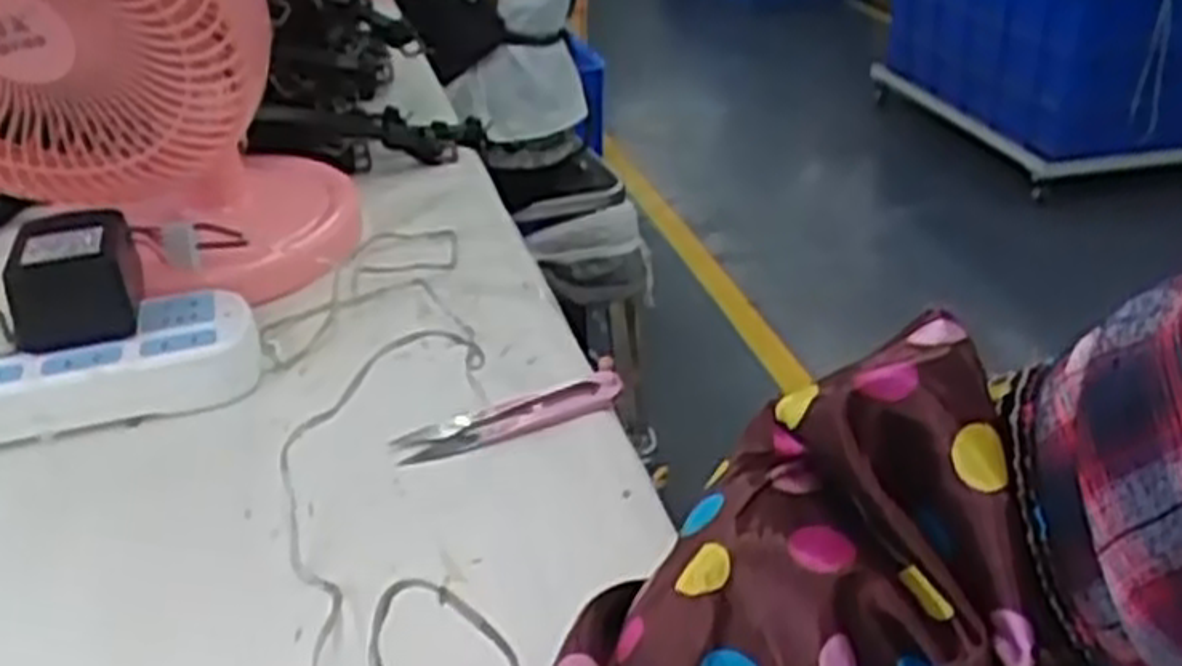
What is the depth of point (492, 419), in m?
0.496
